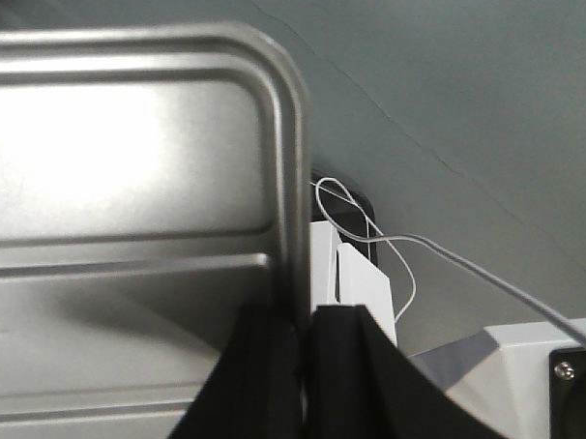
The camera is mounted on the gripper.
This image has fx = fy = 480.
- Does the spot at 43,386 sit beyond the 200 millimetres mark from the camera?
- No.
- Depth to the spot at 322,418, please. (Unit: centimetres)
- About 8.1 centimetres from the camera.
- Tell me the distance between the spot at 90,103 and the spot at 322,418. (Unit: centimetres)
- The distance is about 7.8 centimetres.
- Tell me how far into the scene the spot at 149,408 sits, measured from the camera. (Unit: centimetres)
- 13.6 centimetres from the camera.
